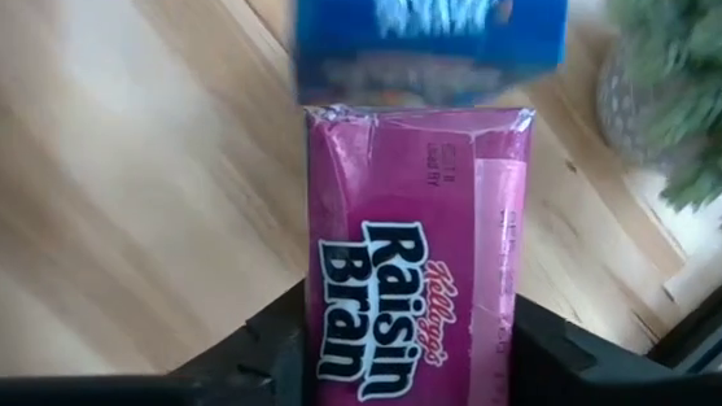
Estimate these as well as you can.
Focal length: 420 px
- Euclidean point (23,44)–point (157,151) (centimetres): 8.0
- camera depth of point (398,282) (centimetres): 7.1
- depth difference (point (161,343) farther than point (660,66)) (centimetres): 5.6
